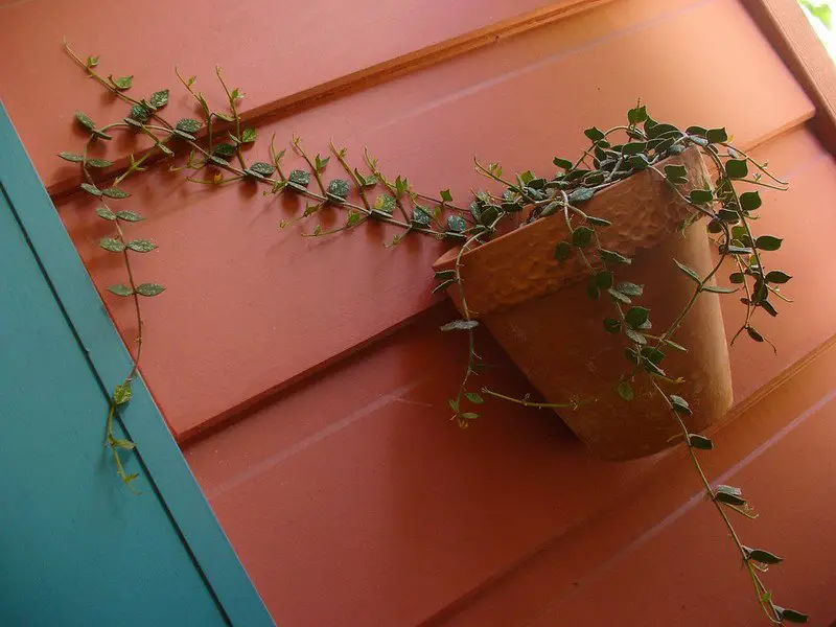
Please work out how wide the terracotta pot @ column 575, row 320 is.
17.0 cm
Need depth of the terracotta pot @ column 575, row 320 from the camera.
75.7 cm
